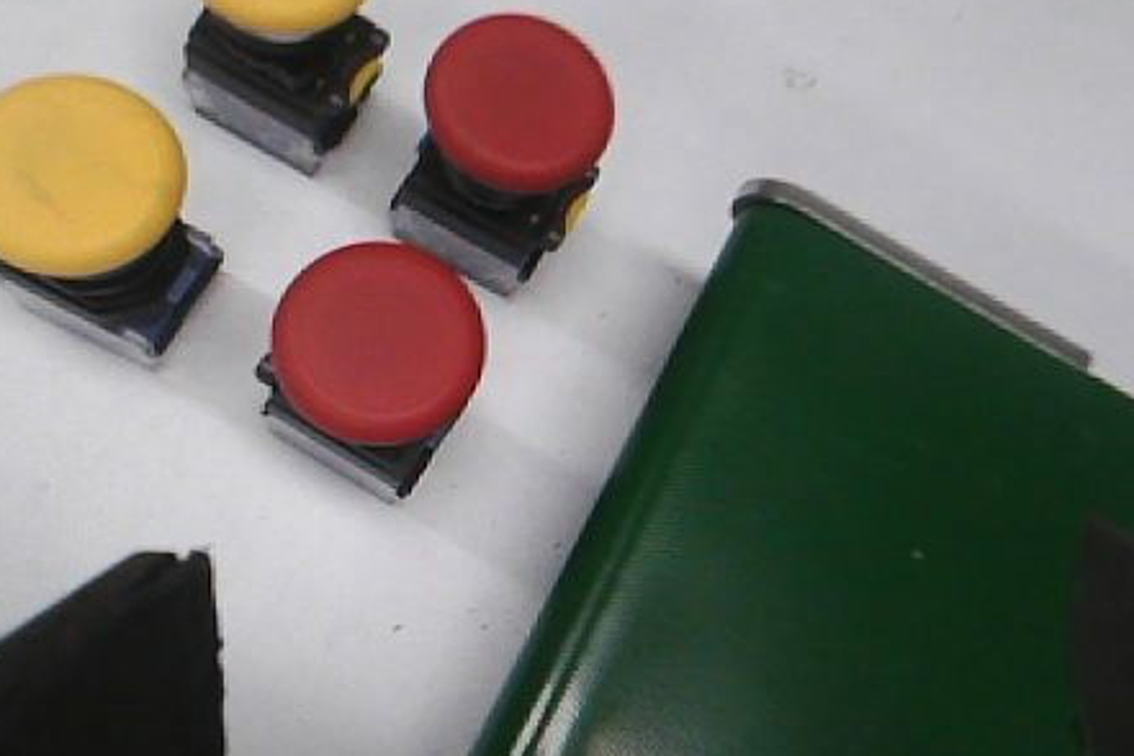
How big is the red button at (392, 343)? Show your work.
True size: about 3.7 cm
Endpoints: (273, 343), (484, 343)
Size in the image = 484 - 273 = 211 px
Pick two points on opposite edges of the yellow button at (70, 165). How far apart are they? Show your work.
True size: about 3.7 cm
Endpoints: (70, 75), (70, 276)
Size in the image = 276 - 75 = 201 px
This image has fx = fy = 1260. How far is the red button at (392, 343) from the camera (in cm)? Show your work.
Distance = focal length * true size / size in the image = 1260 * 3.7 / 211 = 22.1 cm
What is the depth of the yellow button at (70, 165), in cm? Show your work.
Distance = focal length * true size / size in the image = 1260 * 3.7 / 201 = 23.2 cm
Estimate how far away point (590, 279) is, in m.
0.318
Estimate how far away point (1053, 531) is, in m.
0.257
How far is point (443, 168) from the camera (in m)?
0.272
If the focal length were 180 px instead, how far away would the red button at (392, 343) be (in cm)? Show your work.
Distance = focal length * true size / size in the image = 180 * 3.7 / 211 = 3.2 cm
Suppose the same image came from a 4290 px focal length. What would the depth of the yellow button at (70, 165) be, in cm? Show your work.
Distance = focal length * true size / size in the image = 4290 * 3.7 / 201 = 79.0 cm
